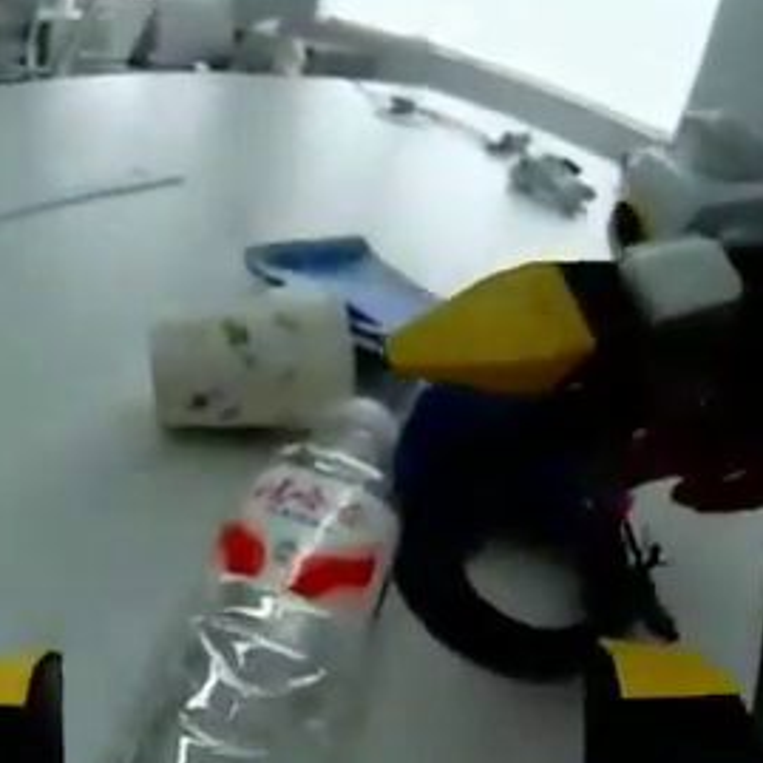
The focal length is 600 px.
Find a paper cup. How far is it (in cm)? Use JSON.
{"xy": [248, 361], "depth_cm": 24.1}
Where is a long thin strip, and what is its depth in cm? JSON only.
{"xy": [21, 208], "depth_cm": 43.6}
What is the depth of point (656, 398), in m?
0.152
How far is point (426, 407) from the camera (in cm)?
26.6
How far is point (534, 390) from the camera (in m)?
0.140
